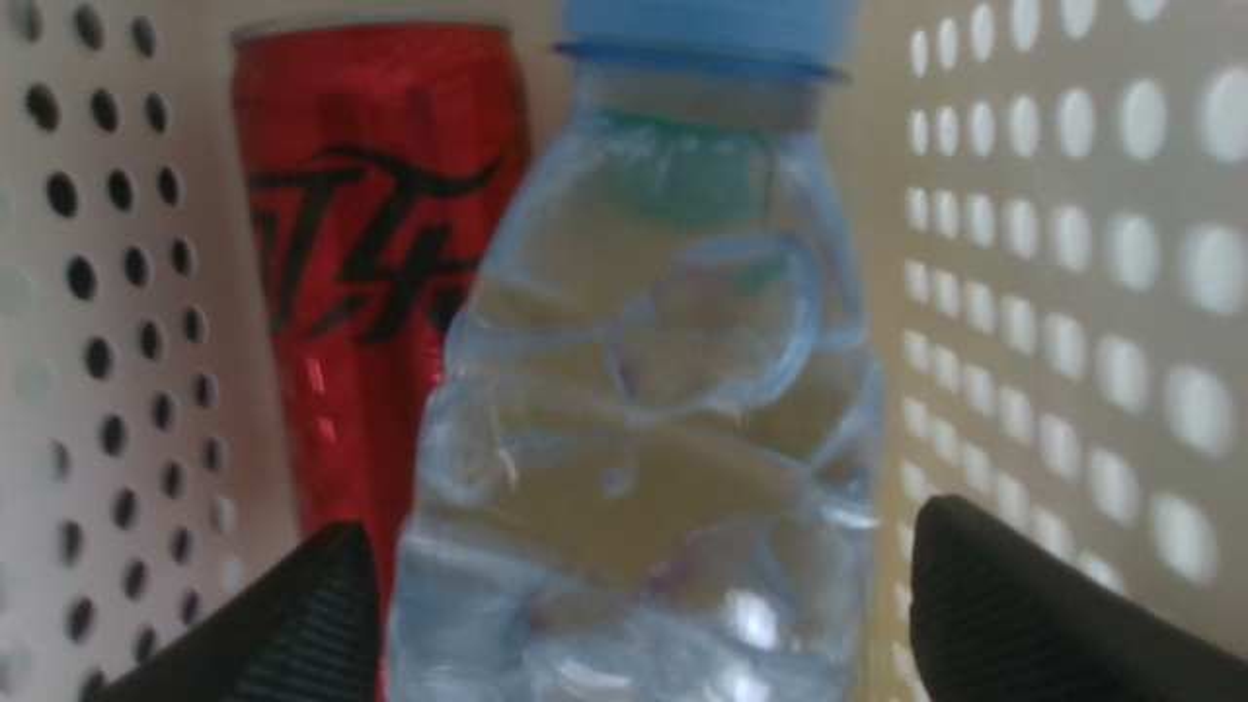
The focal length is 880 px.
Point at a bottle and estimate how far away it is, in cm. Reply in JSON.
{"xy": [634, 545], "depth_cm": 18.9}
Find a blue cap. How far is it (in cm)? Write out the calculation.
Location: (812, 38)
Opposite edges: (568, 33), (851, 33)
Apparent size = 851 - 568 = 283 px
Physical size: about 6.8 cm
Depth = focal length * physical size / apparent size = 880 * 6.8 / 283 = 21.1 cm
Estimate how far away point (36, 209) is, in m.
0.173
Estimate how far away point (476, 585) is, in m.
0.183
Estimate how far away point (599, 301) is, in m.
0.210
